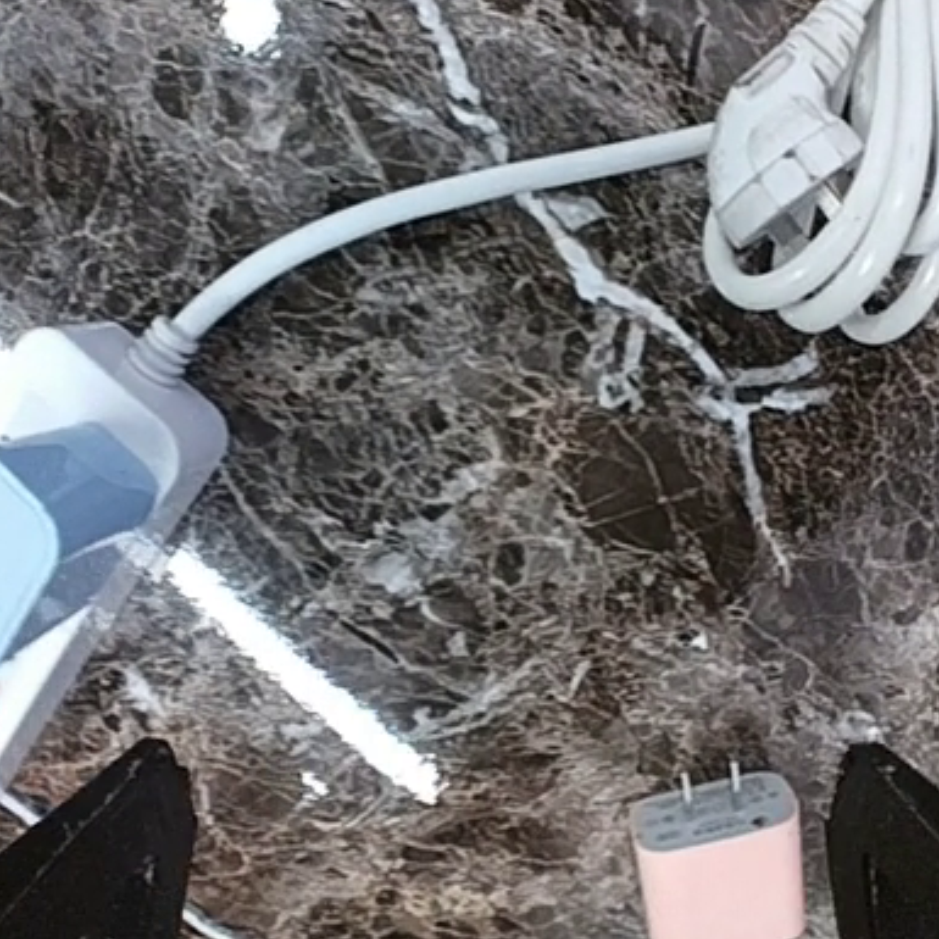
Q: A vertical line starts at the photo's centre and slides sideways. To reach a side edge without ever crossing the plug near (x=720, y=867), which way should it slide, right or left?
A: Left
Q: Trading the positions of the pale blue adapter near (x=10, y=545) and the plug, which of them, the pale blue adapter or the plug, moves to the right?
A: The pale blue adapter
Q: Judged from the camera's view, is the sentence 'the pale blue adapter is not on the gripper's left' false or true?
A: False
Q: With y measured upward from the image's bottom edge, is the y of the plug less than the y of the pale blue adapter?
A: Yes
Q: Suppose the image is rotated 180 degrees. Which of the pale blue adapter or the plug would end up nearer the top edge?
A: The plug
